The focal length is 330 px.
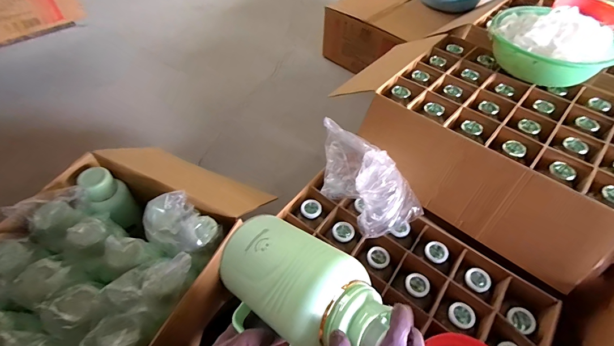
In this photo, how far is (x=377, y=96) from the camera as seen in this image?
36.89 inches

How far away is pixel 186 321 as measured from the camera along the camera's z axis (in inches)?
28.76

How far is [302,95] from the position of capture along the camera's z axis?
154.7cm

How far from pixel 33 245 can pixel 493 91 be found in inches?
51.14

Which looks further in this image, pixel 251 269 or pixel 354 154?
pixel 354 154

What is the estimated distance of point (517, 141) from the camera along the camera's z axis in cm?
85.0

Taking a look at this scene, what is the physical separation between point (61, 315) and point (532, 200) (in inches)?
42.05

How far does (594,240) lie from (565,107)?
0.421 meters

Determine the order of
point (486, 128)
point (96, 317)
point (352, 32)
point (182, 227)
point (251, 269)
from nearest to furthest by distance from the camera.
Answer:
1. point (251, 269)
2. point (96, 317)
3. point (182, 227)
4. point (486, 128)
5. point (352, 32)

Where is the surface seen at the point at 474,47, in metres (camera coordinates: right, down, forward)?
(0.574, -0.427, 1.114)

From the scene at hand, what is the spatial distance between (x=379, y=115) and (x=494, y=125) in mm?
306

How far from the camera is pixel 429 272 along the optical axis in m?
0.831

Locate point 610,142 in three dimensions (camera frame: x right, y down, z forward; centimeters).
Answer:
(80.2, -8.2, 86.2)

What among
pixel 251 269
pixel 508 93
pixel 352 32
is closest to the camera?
pixel 251 269

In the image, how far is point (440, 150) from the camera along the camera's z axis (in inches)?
35.49

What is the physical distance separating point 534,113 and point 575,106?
0.454 feet

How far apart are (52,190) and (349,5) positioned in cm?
140.2

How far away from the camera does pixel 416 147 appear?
93.1 cm

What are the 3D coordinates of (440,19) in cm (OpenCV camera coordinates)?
(63.9, -73.7, 156.2)

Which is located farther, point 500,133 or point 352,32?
point 352,32

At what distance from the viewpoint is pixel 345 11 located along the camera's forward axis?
5.082 feet

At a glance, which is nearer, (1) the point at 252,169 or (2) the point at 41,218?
(2) the point at 41,218

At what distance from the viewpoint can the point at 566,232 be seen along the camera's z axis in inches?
28.97
